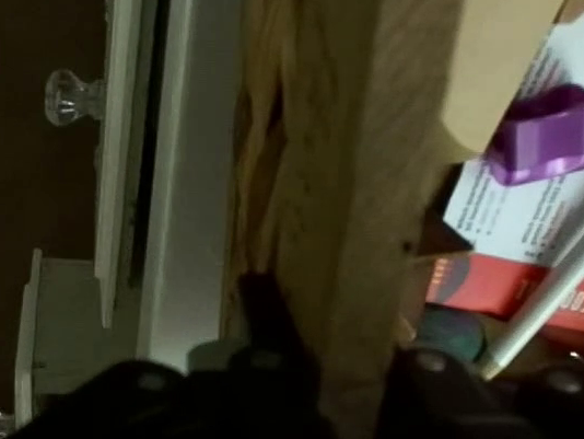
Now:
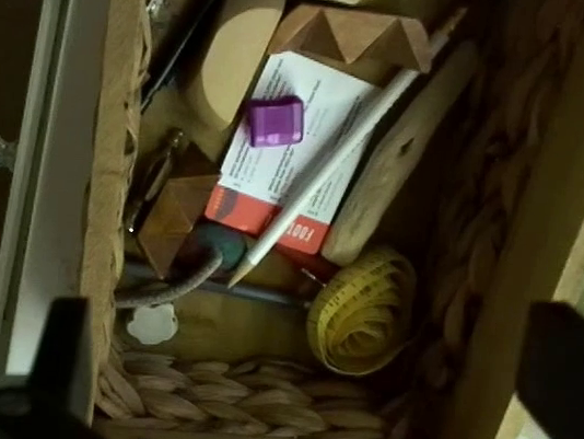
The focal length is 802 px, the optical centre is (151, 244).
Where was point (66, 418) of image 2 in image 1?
on the gripper
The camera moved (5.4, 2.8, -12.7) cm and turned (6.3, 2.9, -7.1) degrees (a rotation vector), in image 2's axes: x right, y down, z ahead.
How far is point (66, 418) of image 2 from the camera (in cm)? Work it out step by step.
In image 1: it moves with the camera, so can't triangulate
Depth ≈ 11.3 cm
